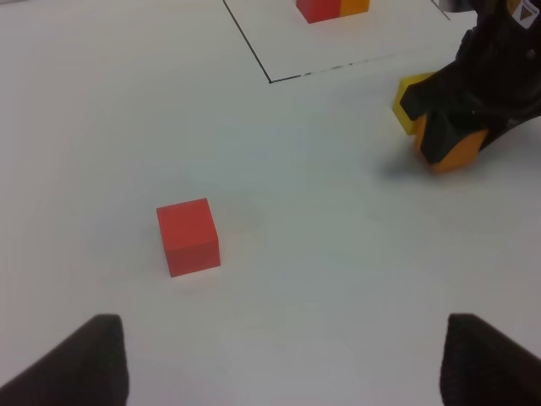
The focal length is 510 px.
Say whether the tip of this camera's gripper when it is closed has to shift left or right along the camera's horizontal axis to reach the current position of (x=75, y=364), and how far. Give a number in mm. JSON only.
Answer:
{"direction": "left", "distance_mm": 41}

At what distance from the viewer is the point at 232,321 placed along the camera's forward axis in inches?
15.08

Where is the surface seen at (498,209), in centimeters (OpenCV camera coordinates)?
(19.5, 0.3, 45.3)

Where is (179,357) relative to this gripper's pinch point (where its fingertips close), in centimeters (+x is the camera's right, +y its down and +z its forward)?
(-7.1, 7.7, 24.2)

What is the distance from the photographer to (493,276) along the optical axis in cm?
41.2

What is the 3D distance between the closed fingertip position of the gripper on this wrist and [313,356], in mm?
258

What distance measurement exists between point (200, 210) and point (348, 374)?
0.162 metres

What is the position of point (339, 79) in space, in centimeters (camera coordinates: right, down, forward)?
(6.9, -13.5, 55.0)

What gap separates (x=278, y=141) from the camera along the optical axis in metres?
0.495

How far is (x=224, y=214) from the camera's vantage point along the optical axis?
1.448 feet

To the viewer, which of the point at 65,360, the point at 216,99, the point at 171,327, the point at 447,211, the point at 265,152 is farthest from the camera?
the point at 216,99

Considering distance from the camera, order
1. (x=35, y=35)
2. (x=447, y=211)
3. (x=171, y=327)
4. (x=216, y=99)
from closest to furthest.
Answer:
(x=171, y=327), (x=447, y=211), (x=216, y=99), (x=35, y=35)

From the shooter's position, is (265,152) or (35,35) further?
(35,35)

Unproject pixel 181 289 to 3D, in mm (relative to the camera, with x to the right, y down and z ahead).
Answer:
(-73, 65, 398)

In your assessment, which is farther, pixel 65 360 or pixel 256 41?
pixel 256 41

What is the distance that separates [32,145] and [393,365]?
1.218 feet

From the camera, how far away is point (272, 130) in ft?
1.650

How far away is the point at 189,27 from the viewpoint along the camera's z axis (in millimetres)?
597

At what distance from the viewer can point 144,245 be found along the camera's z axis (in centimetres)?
42.0

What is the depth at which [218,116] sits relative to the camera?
51.3 cm

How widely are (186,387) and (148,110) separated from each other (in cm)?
28.1

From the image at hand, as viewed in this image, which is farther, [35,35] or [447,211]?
[35,35]

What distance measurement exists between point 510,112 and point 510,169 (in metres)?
0.118

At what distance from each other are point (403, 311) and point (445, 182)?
0.461 ft

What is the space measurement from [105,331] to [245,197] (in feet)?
1.134

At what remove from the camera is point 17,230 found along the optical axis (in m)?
0.426

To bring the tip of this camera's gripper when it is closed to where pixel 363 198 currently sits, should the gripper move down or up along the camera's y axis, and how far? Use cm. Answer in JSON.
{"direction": "up", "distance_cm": 3.7}
